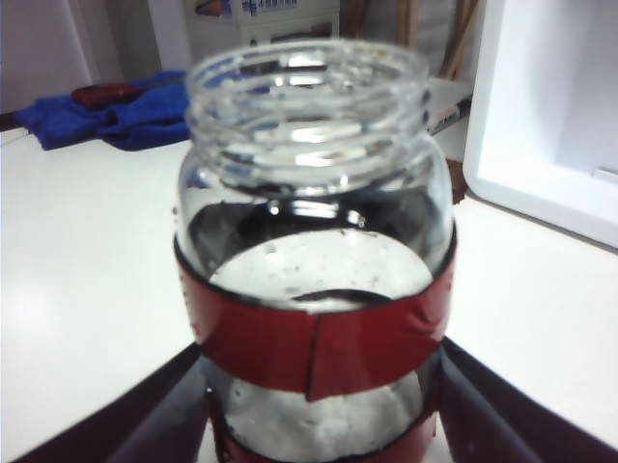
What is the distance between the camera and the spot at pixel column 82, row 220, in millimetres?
approximately 303mm

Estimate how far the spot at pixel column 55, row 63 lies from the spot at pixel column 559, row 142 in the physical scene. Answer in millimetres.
approximately 3647mm

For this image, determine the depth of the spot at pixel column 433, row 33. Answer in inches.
approximately 86.4in

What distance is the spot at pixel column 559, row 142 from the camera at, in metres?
approximately 0.287m

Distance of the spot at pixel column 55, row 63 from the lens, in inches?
approximately 123.0in

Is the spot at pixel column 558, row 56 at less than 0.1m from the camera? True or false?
false

